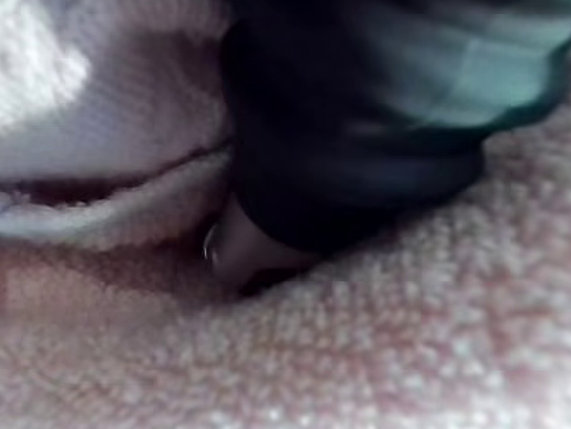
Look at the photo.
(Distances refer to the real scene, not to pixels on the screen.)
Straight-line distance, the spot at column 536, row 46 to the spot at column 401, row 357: 0.054 meters.
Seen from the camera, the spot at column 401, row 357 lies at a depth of 0.073 meters.
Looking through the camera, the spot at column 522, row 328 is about 0.071 meters away.
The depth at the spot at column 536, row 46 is 0.068 meters.
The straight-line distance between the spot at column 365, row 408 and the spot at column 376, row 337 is 0.011 meters.
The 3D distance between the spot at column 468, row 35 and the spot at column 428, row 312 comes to 0.046 meters.
